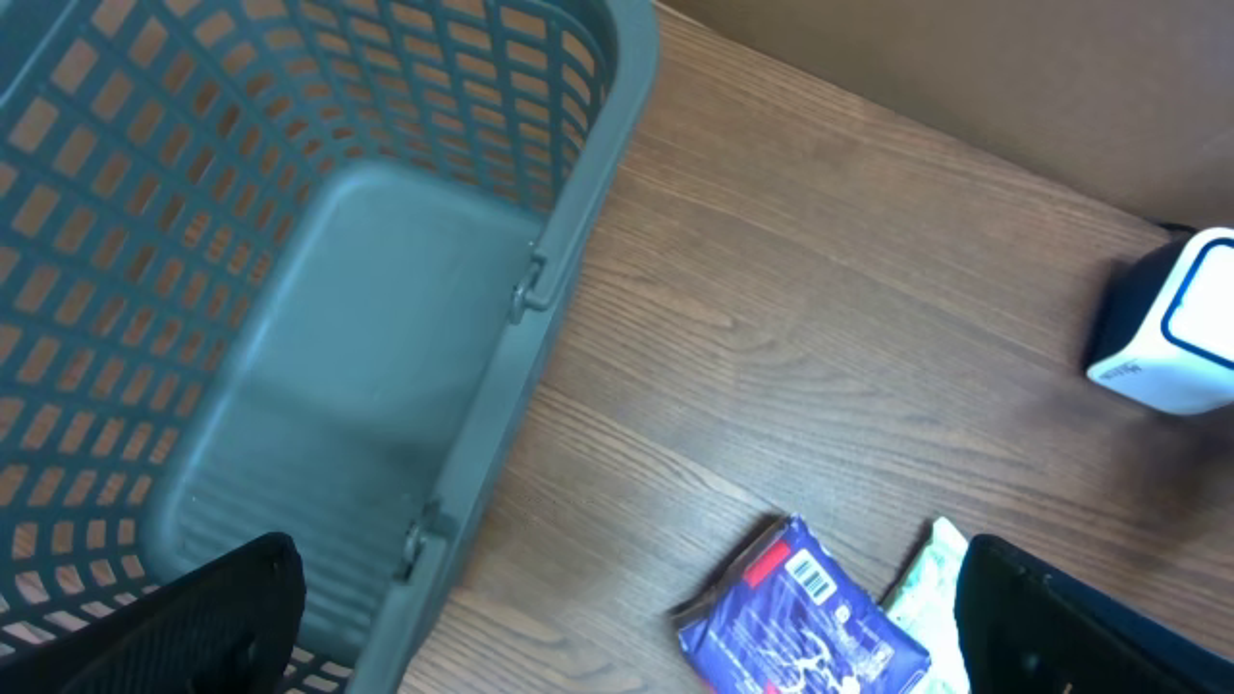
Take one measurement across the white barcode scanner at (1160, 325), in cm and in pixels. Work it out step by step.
Physical size ≈ 12.9 cm
Opposite edges: (1160, 249), (1160, 409)
Size in pixels = 409 - 249 = 160 px
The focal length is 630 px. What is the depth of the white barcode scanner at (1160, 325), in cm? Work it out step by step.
Depth = focal length × physical size / size in pixels = 630 × 12.9 / 160 = 50.8 cm
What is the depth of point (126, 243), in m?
0.367
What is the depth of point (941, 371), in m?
0.524
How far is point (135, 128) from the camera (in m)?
0.344
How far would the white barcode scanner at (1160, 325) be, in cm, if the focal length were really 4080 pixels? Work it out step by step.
Depth = focal length × physical size / size in pixels = 4080 × 12.9 / 160 = 328.9 cm
